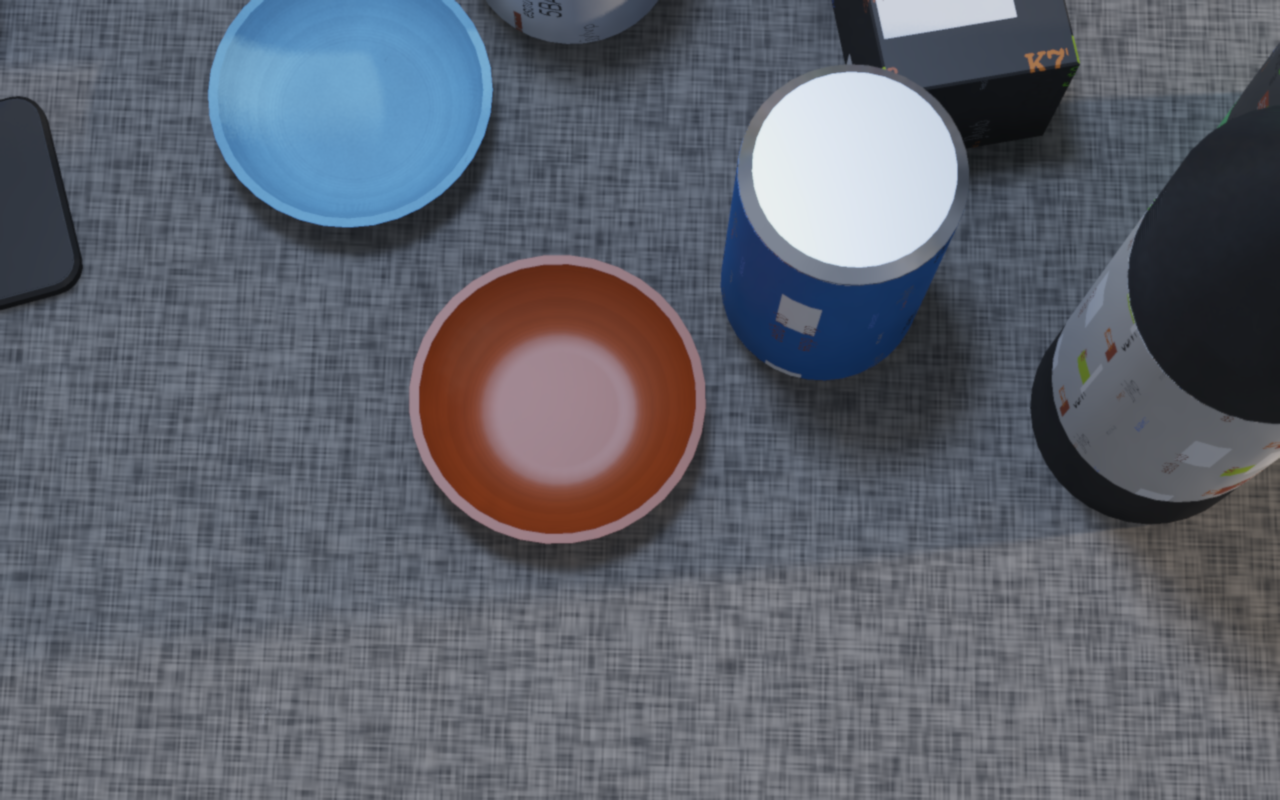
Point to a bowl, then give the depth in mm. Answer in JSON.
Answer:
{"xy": [557, 399], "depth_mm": 757}

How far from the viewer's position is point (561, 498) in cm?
74.8

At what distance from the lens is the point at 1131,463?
0.688 metres

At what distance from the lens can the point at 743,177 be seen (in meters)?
0.654

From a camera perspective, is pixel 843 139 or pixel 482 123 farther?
pixel 482 123

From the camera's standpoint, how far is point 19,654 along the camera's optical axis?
741 millimetres

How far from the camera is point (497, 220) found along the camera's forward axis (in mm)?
776

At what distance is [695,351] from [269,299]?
0.145 m

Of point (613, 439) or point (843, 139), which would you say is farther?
point (613, 439)

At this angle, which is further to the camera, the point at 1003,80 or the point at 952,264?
the point at 952,264

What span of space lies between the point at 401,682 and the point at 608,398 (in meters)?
0.114

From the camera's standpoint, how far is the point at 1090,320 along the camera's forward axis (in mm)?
666

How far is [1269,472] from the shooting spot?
0.758 m

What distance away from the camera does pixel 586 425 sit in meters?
0.756

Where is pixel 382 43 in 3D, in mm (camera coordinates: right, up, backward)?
(-88, 121, -785)

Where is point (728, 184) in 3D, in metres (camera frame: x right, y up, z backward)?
(0.030, 0.073, -0.779)

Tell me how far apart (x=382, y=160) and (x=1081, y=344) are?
0.808 ft

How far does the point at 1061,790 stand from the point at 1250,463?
0.135 m
